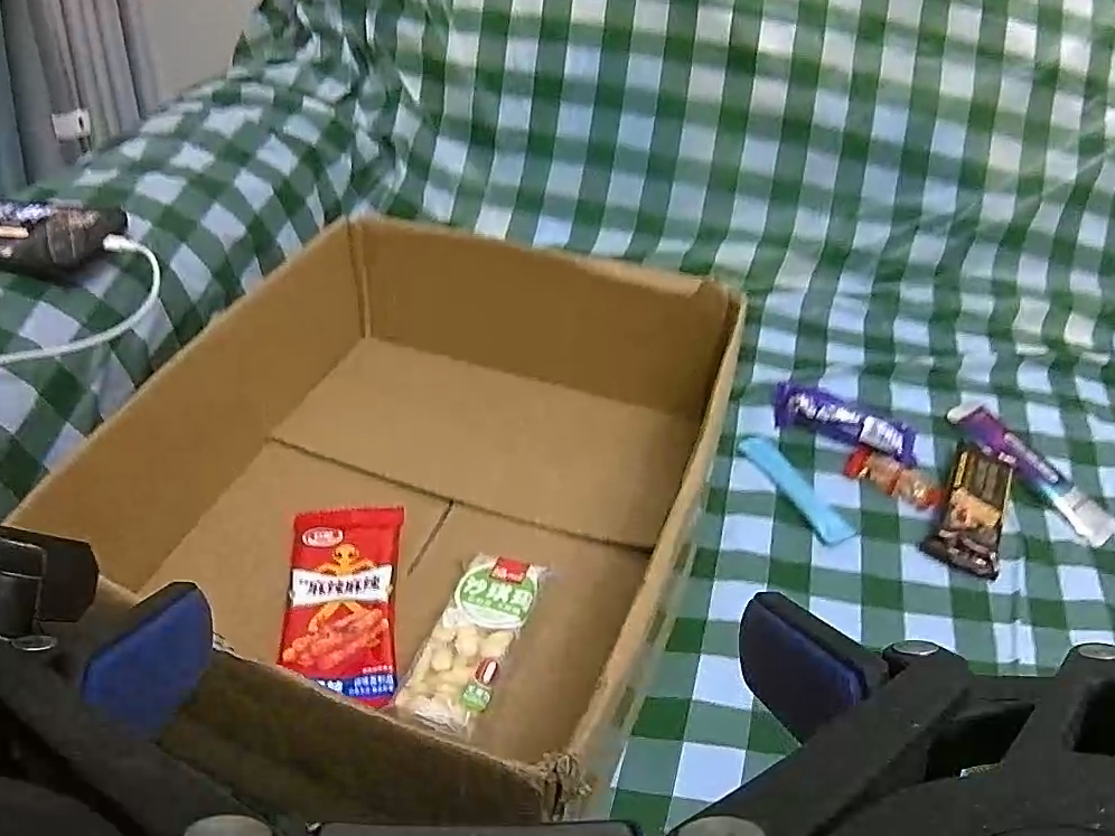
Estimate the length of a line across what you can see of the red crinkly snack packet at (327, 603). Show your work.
True span ≈ 5.8 cm
Edge pixels: (286, 602), (394, 606)
Span in pixels = √((394 − 286)² + (606 − 602)²) = 108 px
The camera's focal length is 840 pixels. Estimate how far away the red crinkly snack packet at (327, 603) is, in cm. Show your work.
Distance from the camera = focal length × true span ÷ span in pixels = 840 × 5.8 ÷ 108 = 45.1 cm
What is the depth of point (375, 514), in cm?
48.1
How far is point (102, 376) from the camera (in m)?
0.488
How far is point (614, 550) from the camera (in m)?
0.466
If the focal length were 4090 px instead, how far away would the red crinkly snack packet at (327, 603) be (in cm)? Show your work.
Distance from the camera = focal length × true span ÷ span in pixels = 4090 × 5.8 ÷ 108 = 219.6 cm
